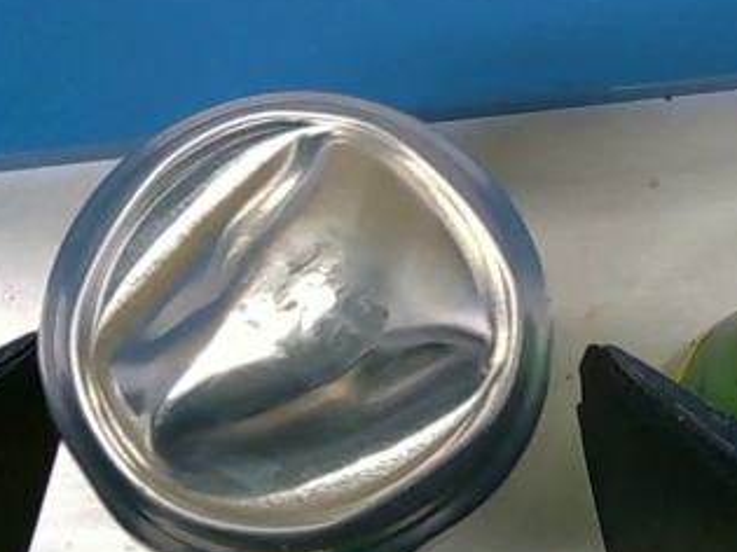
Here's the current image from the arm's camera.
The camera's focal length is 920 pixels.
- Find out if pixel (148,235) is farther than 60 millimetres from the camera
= yes
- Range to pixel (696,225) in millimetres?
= 254
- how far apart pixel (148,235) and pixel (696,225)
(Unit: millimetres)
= 194
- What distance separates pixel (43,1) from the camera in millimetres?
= 246
